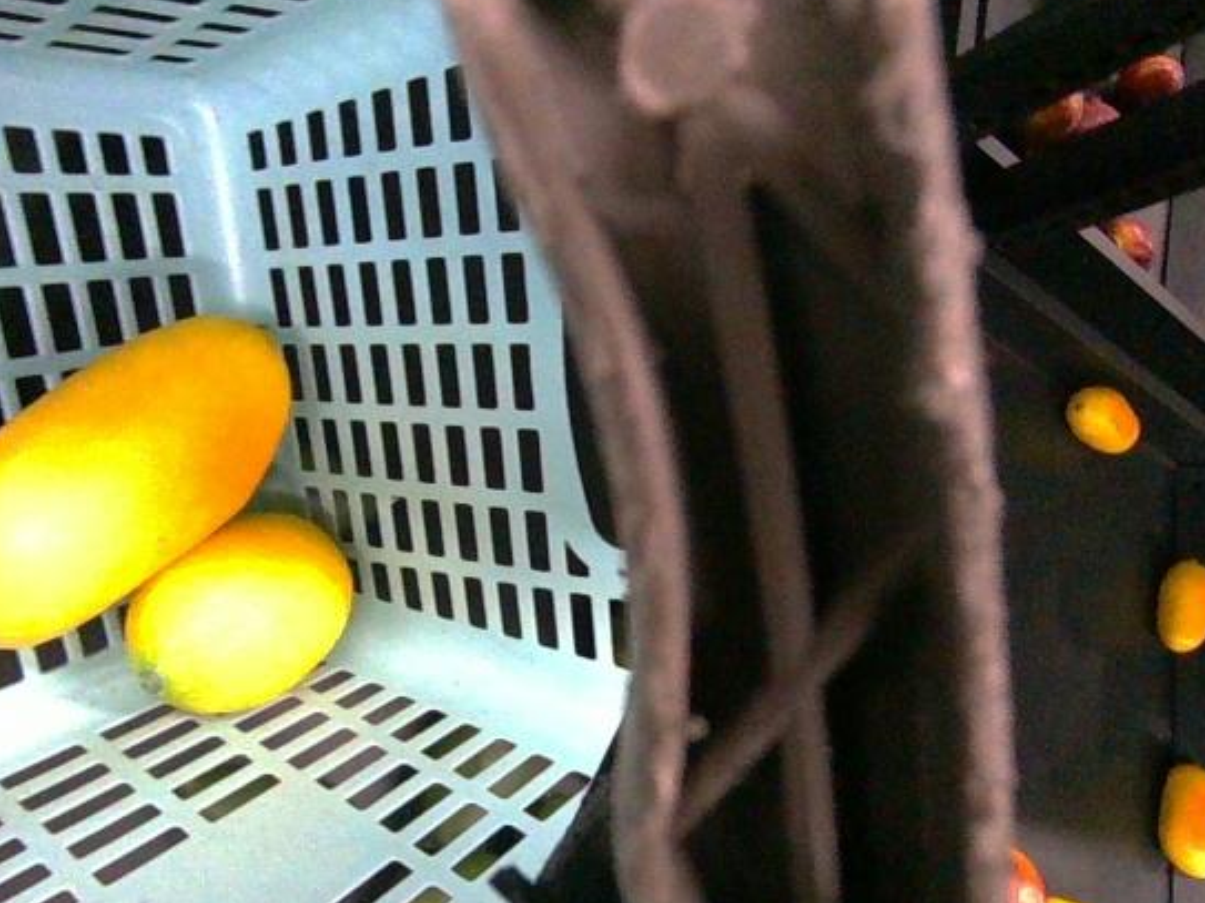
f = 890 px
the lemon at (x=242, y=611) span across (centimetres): 7.0
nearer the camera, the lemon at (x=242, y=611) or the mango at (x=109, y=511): mango
